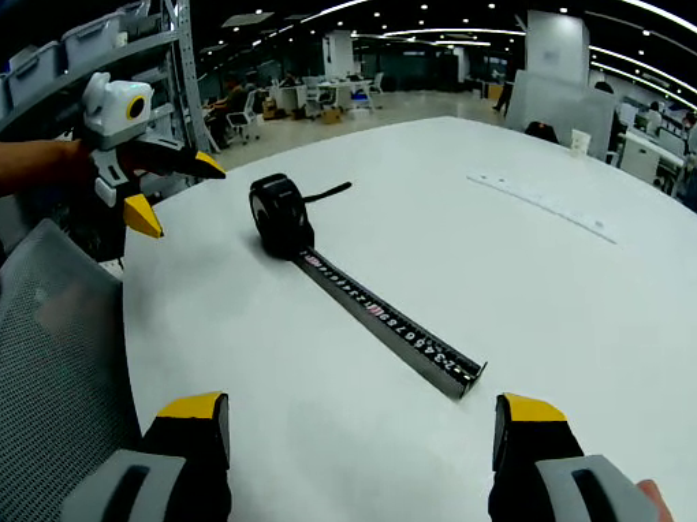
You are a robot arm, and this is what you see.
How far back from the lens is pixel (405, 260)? 30.8 centimeters
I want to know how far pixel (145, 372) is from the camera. 20.8 centimeters
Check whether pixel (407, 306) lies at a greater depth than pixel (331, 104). No
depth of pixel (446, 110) 402.2 centimeters
